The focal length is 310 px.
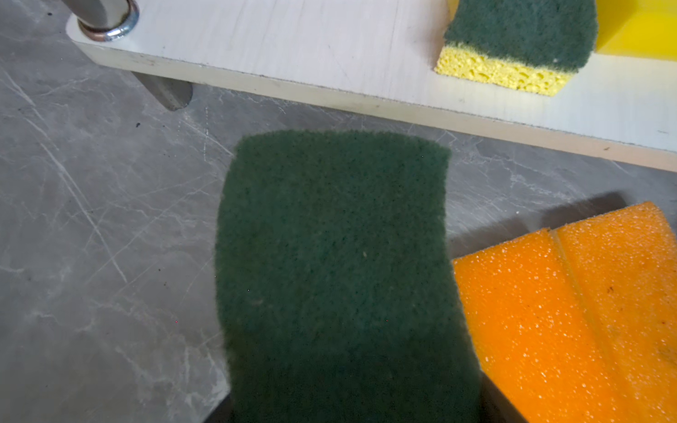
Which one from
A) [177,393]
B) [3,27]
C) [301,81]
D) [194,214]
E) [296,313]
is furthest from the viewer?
[3,27]

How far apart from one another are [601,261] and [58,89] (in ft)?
1.279

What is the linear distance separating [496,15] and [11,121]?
32.7 cm

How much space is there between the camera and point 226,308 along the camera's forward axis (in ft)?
0.275

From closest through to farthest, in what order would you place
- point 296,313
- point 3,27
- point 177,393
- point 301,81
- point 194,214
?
point 296,313, point 301,81, point 177,393, point 194,214, point 3,27

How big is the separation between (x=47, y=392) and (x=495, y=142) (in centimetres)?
31.8

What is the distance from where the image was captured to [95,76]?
0.250 m

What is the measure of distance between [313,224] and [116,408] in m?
0.185

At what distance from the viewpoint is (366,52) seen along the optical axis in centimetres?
16.3

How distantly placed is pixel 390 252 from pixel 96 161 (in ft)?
0.776

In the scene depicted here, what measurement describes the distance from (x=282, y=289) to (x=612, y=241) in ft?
0.663

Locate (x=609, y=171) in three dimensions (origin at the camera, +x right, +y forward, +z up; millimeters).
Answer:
(195, 204, 27)

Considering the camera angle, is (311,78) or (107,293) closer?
(311,78)

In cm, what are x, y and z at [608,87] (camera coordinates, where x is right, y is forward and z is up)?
(14.4, 15.1, 6.1)

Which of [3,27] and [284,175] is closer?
[284,175]

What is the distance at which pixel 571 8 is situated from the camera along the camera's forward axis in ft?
0.449

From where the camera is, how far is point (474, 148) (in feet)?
0.706

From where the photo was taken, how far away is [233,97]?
238mm

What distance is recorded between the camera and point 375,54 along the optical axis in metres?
0.163

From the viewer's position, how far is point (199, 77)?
17.7 centimetres

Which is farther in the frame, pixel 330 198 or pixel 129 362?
pixel 129 362

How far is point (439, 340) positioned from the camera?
0.268ft

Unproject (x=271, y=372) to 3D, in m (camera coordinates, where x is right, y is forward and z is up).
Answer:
(-0.016, 0.078, -0.038)
